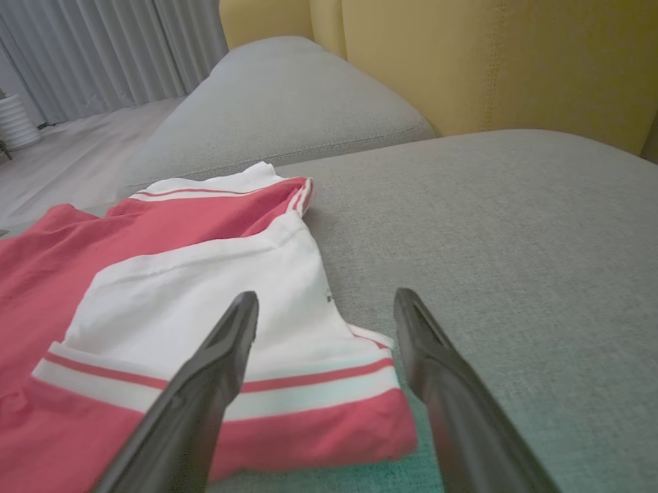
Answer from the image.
[INFO] depth to point (486, 459): 5.6 cm
[INFO] depth to point (439, 181): 28.2 cm
[INFO] depth to point (14, 113): 251.3 cm
[INFO] depth to point (537, 217): 22.5 cm
[INFO] depth to point (382, 104): 61.2 cm
[INFO] depth to point (275, 305): 15.6 cm
[INFO] depth at point (595, 150): 32.0 cm
[INFO] dist point (14, 113) to point (595, 150): 355.8 cm
